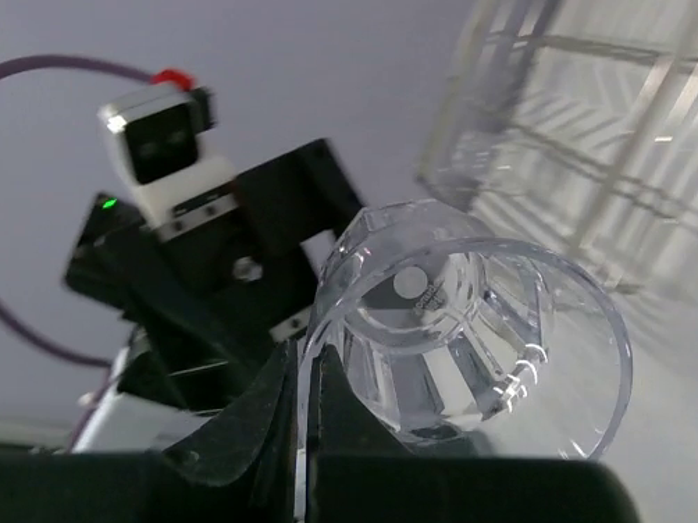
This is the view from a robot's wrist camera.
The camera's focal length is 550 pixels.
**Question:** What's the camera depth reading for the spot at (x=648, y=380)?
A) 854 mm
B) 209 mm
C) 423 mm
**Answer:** C) 423 mm

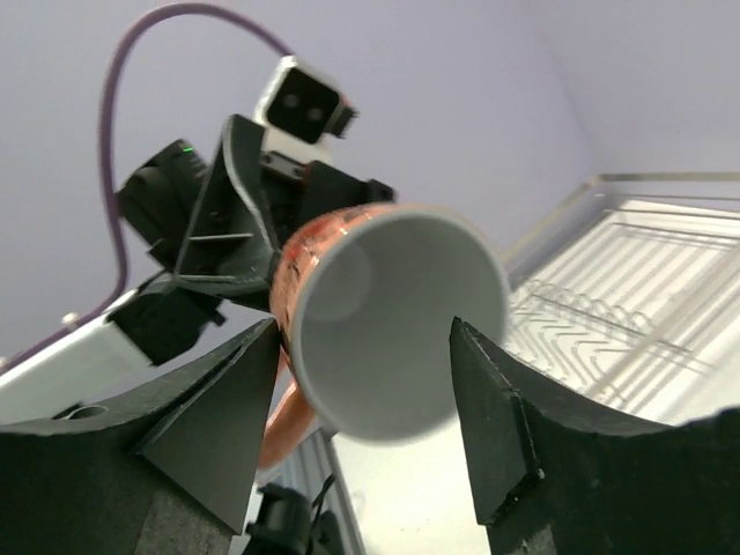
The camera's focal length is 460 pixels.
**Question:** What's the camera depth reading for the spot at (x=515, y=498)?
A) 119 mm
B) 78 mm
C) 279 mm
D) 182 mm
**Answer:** B) 78 mm

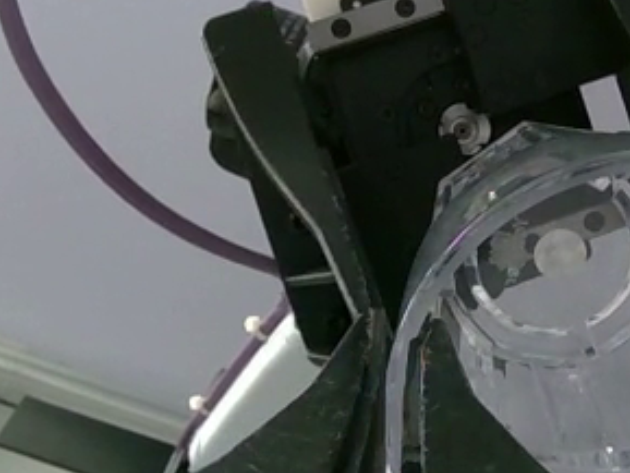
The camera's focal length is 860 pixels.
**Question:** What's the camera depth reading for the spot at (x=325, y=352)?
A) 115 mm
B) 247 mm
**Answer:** B) 247 mm

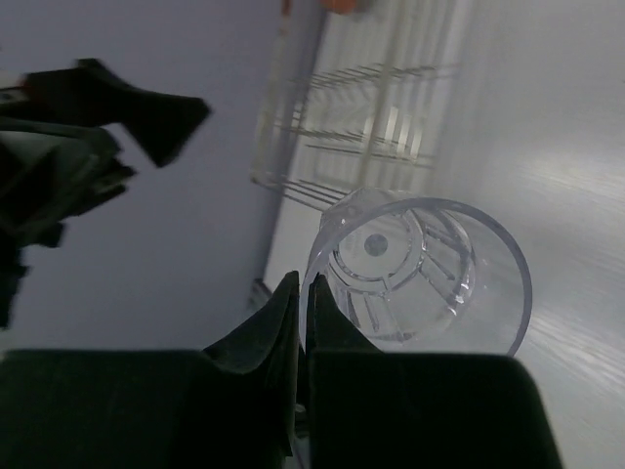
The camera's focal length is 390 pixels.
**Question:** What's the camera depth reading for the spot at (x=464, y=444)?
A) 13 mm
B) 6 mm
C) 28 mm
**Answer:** C) 28 mm

